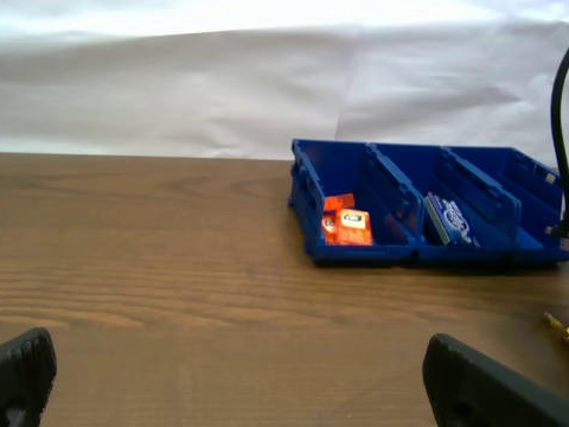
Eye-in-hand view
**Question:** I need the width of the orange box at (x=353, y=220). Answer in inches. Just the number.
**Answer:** 1.4

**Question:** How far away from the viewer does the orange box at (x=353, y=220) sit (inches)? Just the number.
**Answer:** 16.3

